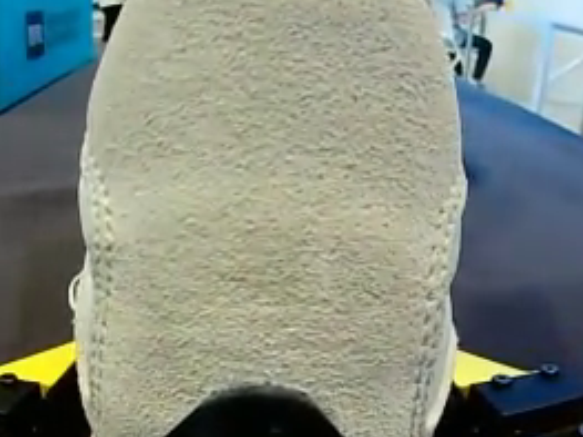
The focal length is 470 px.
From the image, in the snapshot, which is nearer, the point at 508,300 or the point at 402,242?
the point at 402,242

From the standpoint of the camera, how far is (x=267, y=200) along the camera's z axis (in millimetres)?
60

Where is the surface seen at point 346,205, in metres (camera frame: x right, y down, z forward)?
(0.007, -0.002, 0.062)

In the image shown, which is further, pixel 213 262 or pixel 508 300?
pixel 508 300

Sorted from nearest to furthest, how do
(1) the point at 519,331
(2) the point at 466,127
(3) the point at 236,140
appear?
1. (3) the point at 236,140
2. (1) the point at 519,331
3. (2) the point at 466,127

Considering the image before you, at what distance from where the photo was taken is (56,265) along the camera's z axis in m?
0.188

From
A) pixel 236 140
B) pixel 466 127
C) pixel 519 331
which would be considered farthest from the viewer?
pixel 466 127

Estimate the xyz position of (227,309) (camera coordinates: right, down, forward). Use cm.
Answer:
(-0.8, 1.2, 6.1)

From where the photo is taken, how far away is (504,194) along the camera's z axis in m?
0.301

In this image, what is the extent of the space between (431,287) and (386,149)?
0.022 m

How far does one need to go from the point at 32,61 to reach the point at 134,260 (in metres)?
0.512

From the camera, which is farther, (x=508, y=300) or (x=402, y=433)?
(x=508, y=300)

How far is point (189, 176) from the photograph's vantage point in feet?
0.197

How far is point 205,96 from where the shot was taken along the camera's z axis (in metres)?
0.058

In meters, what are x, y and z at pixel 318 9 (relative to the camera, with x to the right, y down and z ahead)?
(0.004, -0.027, 0.057)

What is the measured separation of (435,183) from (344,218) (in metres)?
0.015

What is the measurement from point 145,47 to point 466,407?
0.255ft

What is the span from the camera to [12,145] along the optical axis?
0.317m

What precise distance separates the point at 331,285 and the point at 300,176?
0.015 meters

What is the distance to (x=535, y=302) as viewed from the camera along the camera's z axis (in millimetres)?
189

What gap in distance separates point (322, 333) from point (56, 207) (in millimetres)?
220

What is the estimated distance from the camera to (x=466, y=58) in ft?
11.338

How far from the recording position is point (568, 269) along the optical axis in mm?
215
